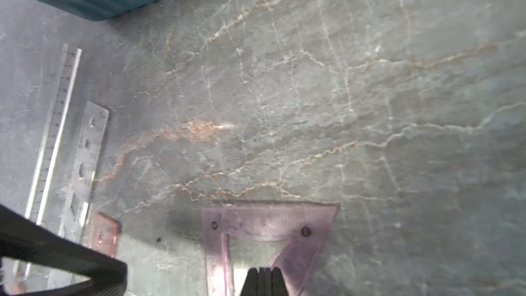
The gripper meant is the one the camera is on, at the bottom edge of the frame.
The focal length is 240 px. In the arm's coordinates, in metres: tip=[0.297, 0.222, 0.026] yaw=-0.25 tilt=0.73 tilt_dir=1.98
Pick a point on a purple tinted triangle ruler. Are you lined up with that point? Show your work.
Purple tinted triangle ruler: pixel (300, 223)
Where the gripper would land if lowered vertically: (278, 271)
Gap right in the image ≈ 0.011 m
Gap up in the image ≈ 0.021 m
Image right, in the arm's axes = (cos(yaw), sin(yaw)) = (cos(-0.25), sin(-0.25)) = (0.969, -0.247)
Image up, in the arm's axes = (-sin(yaw), cos(yaw)) = (0.247, 0.969)
Move = gap right × image right + gap up × image up = 0.011 × (0.969, -0.247) + 0.021 × (0.247, 0.969) = (0.016, 0.018) m
Goal = tip + move = (0.297, 0.222) + (0.016, 0.018) = (0.313, 0.240) m
Length of the move = √(0.016² + 0.018²) = 0.024 m
Lined up (within 0.02 m)? 0.024 ≥ 0.02, so no
